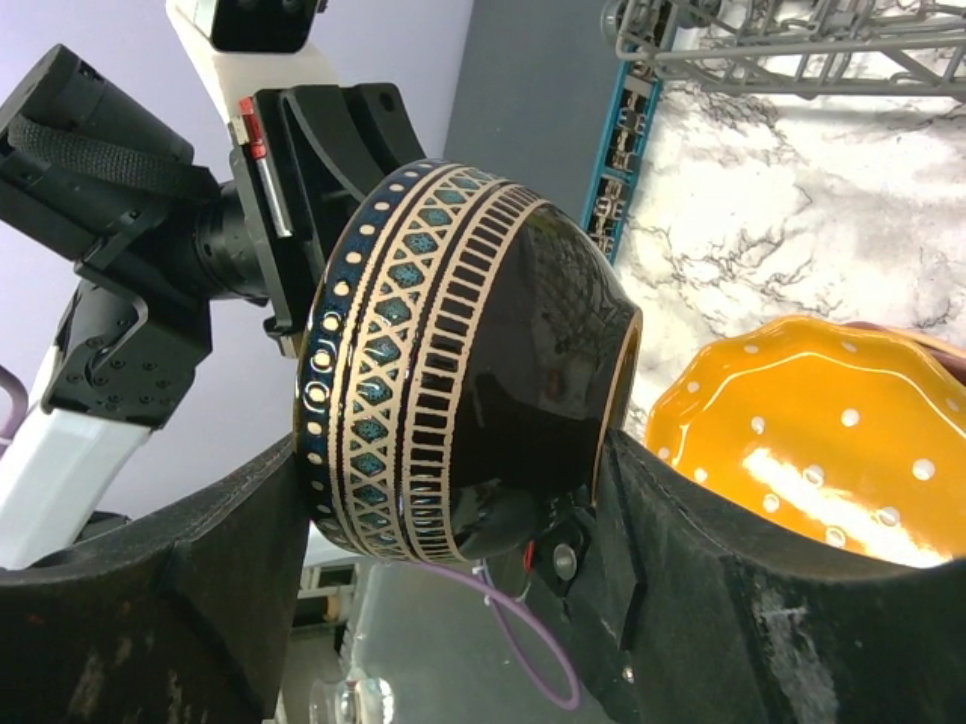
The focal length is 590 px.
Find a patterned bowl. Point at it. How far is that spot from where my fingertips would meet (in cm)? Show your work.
Where the fingertips would meet: pixel (464, 443), depth ~ 14.9 cm
Patterned bowl: pixel (474, 332), depth ~ 11.3 cm
Ahead = object depth - fingertip depth = 11.3 - 14.9 = -3.6 cm
Right of the fingertips ~ 0.3 cm
Down from the fingertips ~ -2.6 cm
Straight-line distance = sqrt(ahead**2 + right**2 + down**2) = sqrt((-3.6)**2 + 0.3**2 + (-2.6)**2) = 4.5 cm
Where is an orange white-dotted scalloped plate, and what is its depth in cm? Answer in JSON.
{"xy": [823, 426], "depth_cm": 28.4}
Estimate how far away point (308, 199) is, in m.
0.212
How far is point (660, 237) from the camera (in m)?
0.450
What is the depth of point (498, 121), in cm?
58.8
